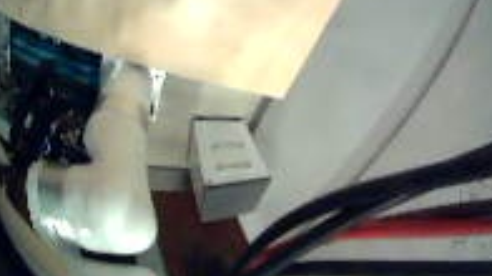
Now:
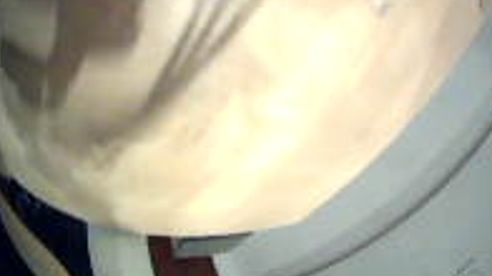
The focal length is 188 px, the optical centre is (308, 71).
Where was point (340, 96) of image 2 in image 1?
out of view
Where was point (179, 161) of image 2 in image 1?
out of view
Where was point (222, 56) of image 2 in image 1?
out of view
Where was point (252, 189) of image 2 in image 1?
[223, 7]
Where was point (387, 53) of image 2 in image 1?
out of view
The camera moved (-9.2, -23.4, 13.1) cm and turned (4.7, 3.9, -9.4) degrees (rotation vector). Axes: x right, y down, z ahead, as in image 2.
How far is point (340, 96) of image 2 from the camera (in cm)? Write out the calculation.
Same point in image 1: out of view, so can't triangulate
Depth by eye ≈ 15.2 cm
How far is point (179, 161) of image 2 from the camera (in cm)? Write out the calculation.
Same point in image 1: out of view, so can't triangulate
Depth by eye ≈ 10.6 cm
